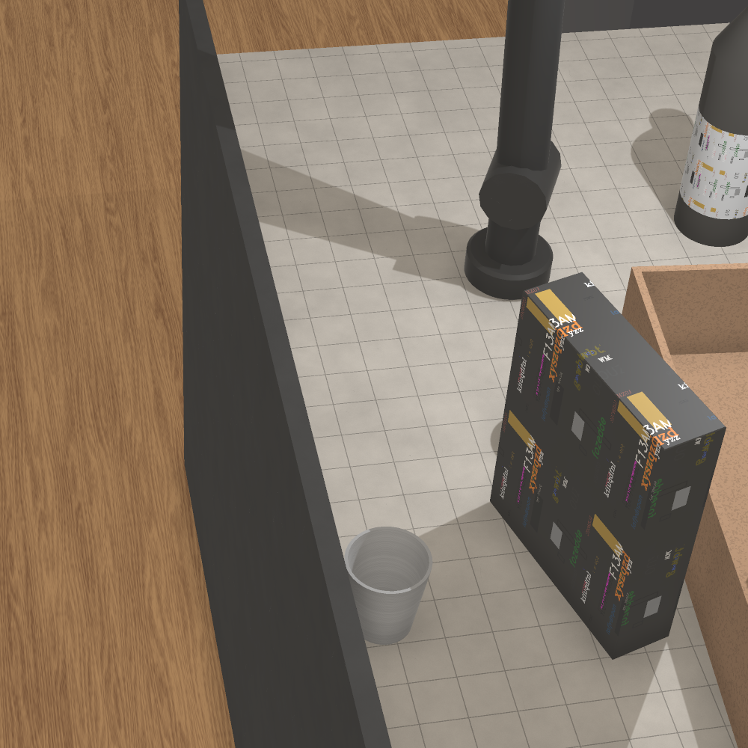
the box seen at (602, 462) depth from viewpoint: 5 feet
measured distance the spot at pixel (557, 382) to the spot at pixel (739, 431): 1 foot
the cup seen at (387, 571) camera range: 5 feet
depth reading for the spot at pixel (739, 431): 6 feet
